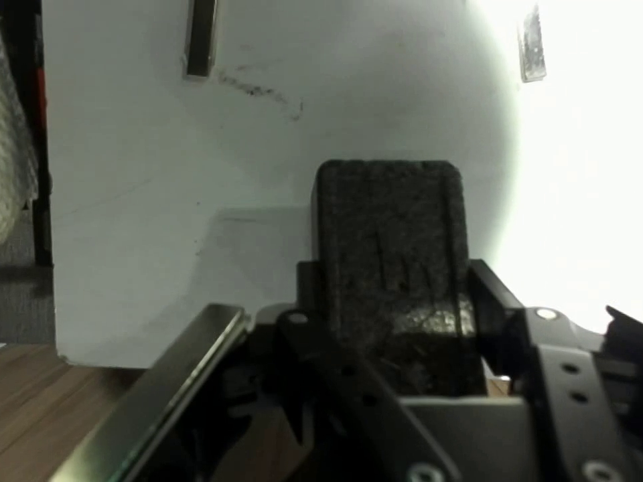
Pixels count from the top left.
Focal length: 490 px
Question: Calculate the distance from the table at pixel x=148, y=161 to the eraser at pixel x=390, y=234. I need it in cm.
Answer: 12.1

Question: Calculate the distance from point x=398, y=91 to point x=497, y=41. I need it in cm.
Answer: 4.6

Question: Calculate the distance from point x=415, y=351 to point x=8, y=89. I need it in cm.
Answer: 22.4

Question: Calculate the distance from point x=485, y=267 to point x=380, y=124. I need it in cm.
Answer: 8.6

Question: the depth at the table at pixel x=148, y=161, in cm?
Answer: 21.9

Question: nearer the camera? the eraser at pixel x=390, y=234 or point x=8, y=89
Answer: eraser at pixel x=390, y=234

Question: Point x=328, y=157 — depth, in cm?
Answer: 21.7

Question: Nearer to camera: point x=415, y=351, or point x=497, y=41?
Answer: point x=415, y=351

